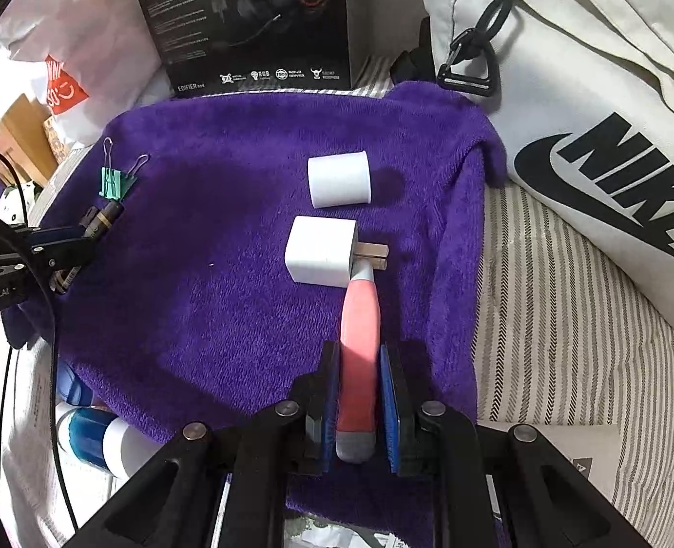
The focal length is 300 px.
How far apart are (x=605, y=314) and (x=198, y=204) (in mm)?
271

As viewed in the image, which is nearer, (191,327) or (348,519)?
(348,519)

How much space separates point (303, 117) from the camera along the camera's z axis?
0.18 meters

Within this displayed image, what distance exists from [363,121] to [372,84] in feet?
0.36

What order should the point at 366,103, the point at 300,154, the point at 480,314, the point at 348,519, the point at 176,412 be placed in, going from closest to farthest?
the point at 348,519 < the point at 176,412 < the point at 480,314 < the point at 366,103 < the point at 300,154

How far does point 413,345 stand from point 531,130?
0.419 ft

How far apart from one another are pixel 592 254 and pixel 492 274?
0.272 feet

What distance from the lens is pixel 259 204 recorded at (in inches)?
6.90

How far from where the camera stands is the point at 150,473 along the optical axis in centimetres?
5.0

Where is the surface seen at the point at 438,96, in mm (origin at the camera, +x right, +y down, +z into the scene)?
(60, -108, 151)

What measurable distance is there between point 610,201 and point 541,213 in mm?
56

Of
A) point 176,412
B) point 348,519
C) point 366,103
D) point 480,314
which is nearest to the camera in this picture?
point 348,519

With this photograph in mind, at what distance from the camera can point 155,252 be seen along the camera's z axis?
17.0 cm

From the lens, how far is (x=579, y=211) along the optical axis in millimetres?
128

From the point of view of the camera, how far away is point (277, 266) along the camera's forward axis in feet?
0.51

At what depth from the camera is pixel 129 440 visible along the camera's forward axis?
0.399 ft

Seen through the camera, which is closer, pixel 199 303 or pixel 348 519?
pixel 348 519

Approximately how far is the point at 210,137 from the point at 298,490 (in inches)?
9.43

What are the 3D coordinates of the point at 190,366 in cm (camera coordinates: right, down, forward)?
(-7.6, 4.7, 13.6)

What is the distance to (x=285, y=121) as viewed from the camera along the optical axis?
7.30 inches

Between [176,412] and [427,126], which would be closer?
[176,412]

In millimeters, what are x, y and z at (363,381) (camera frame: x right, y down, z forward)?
(10, 42, 112)

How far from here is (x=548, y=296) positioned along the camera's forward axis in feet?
0.45
